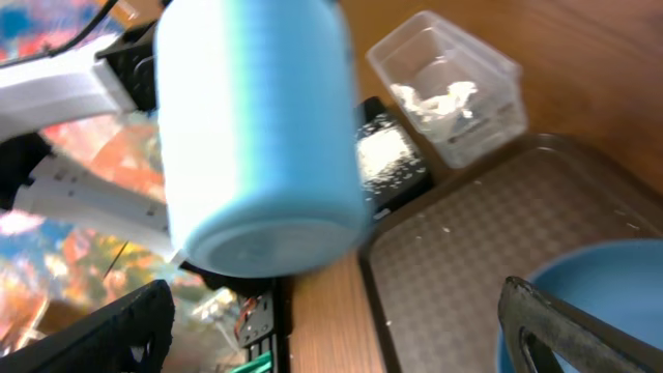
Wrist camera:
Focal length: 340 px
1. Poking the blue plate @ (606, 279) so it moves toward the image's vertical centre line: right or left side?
Right.
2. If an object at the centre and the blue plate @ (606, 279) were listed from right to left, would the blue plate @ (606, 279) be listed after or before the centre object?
Before.
